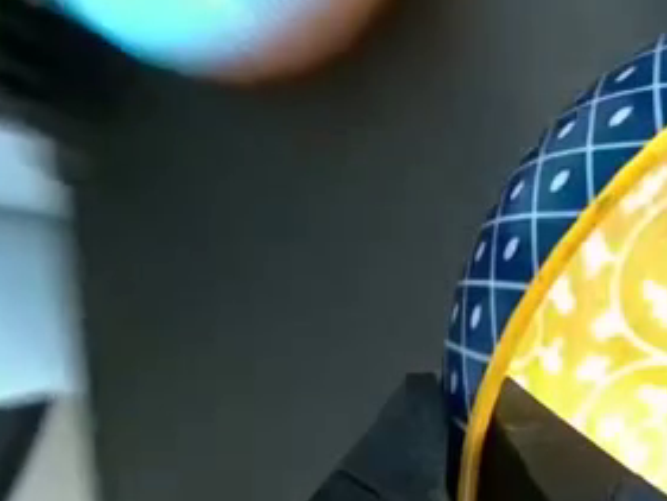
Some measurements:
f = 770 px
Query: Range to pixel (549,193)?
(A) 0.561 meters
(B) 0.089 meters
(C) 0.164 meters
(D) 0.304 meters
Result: B
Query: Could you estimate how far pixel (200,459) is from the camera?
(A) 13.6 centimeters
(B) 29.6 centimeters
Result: B
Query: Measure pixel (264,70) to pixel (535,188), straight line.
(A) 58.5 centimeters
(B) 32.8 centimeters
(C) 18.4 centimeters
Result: C
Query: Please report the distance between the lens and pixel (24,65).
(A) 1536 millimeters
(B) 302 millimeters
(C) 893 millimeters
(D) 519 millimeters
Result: B
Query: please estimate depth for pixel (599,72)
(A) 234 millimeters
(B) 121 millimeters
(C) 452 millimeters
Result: A
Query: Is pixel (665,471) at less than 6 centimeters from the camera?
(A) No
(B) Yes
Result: A
